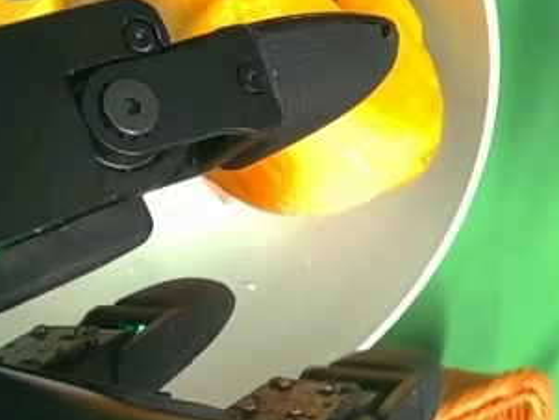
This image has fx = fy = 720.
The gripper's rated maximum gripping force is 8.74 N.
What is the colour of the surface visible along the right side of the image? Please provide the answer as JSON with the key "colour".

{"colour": "green"}

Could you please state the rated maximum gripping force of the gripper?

The gripper's rated maximum gripping force is 8.74 N.

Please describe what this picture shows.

The picture shows black robotic gripper parts above a pale round dish holding a brightly lit yellow-orange object, with a green surface and part of an orange fabric-like item beside it.

If you measured from the camera, would the spot at pixel (469, 272) or the spot at pixel (219, 73) be closer?

the spot at pixel (219, 73)

Estimate depth: the bowl @ (372, 271). [inches]

10.5 inches

